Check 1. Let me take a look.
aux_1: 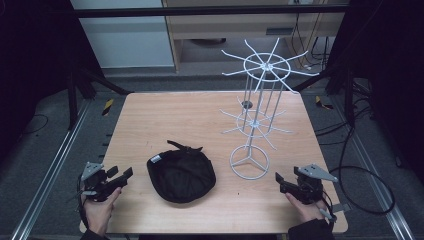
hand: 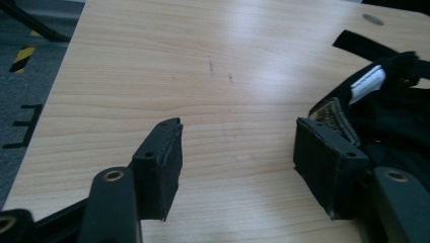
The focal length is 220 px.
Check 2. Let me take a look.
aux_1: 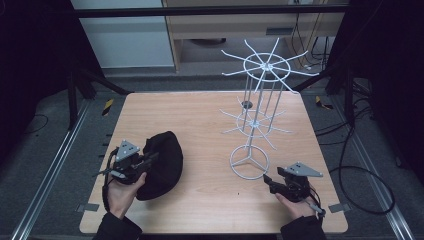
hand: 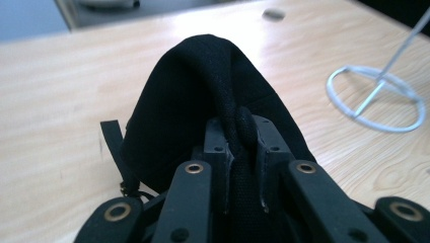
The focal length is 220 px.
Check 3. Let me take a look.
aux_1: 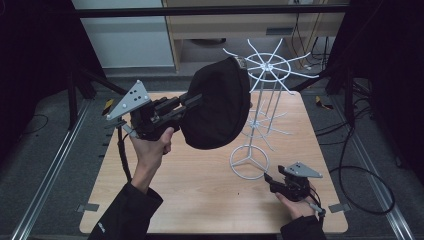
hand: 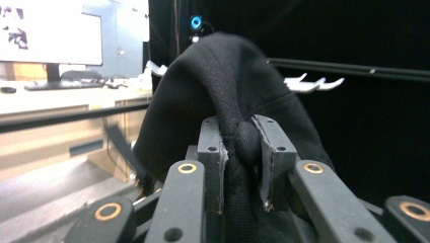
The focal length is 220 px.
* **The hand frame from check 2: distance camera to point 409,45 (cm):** 44.1
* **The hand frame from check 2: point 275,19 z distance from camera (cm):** 48.3
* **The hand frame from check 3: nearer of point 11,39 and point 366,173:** point 366,173
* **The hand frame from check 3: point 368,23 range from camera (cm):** 93.7
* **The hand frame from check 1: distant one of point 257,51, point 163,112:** point 257,51
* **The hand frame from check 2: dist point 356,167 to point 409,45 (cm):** 35.7
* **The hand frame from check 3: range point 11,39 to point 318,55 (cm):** 173.1
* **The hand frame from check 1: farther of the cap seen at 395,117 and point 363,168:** cap seen at 395,117
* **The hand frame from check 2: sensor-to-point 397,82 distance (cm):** 36.0
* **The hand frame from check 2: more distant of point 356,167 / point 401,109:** point 401,109
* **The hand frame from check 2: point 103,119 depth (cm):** 28.1
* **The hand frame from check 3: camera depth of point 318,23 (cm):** 104.1
